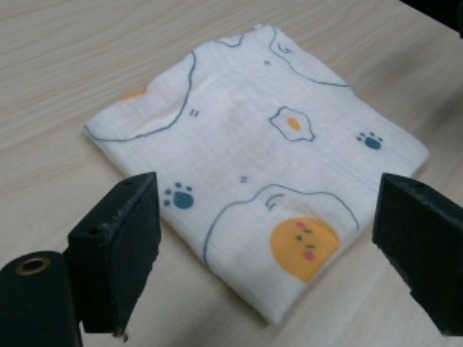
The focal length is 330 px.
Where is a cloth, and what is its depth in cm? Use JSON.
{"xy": [268, 149], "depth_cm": 18.3}
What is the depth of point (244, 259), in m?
0.149
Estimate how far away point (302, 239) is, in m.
0.158
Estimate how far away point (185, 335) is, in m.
0.138
